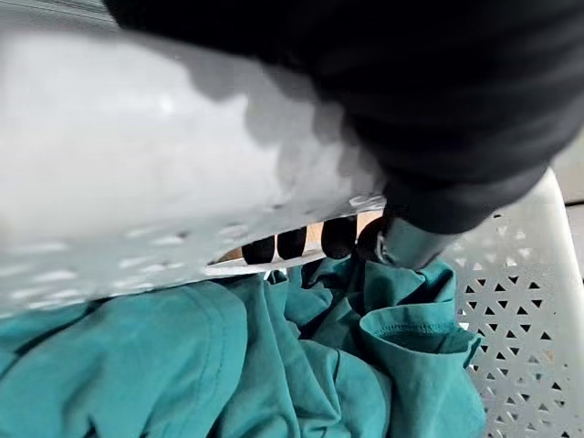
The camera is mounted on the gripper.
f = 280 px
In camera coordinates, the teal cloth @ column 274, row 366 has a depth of 12.4 centimeters.
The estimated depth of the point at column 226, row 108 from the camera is 4.6 centimeters.
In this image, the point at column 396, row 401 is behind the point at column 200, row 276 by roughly 4.9 centimeters.
